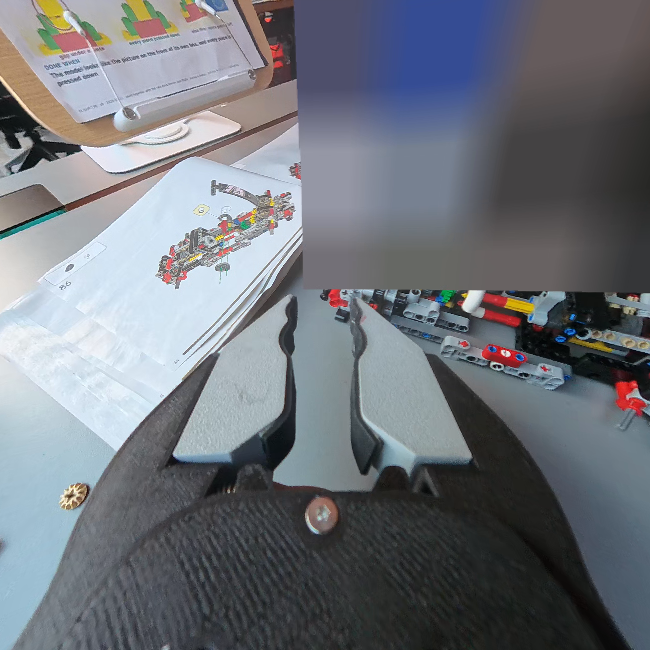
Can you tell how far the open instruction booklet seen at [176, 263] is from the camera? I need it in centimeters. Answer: It's 25 cm away.
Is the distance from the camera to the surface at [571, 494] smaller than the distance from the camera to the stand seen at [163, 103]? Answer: yes
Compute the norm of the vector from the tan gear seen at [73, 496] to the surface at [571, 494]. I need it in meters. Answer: Straight line: 0.27 m.
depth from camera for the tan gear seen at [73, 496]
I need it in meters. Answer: About 0.15 m.
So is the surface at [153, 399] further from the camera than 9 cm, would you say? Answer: yes
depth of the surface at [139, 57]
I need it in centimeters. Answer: Depth: 32 cm.
